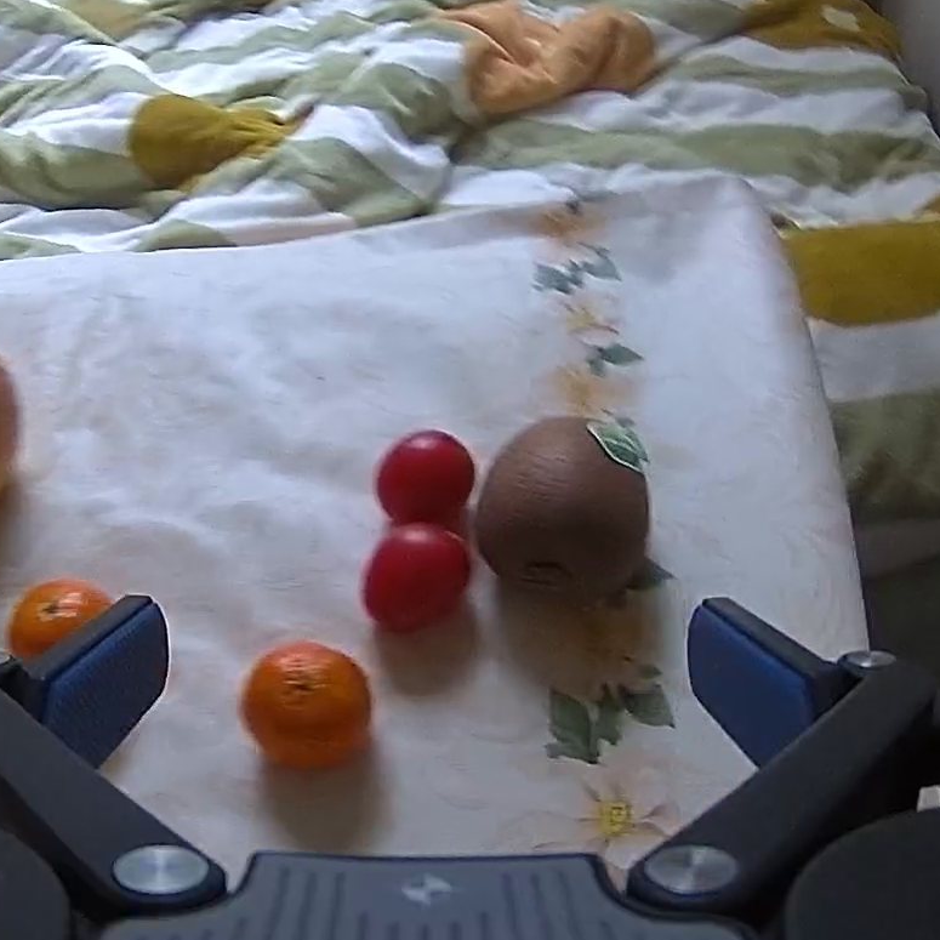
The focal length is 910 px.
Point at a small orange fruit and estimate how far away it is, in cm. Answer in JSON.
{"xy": [306, 696], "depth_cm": 22.0}
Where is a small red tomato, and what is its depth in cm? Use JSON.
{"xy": [421, 565], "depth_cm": 25.2}
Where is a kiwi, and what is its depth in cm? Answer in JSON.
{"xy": [563, 516], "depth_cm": 24.5}
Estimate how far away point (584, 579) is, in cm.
24.6
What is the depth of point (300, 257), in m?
0.394
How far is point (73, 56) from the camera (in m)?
0.876
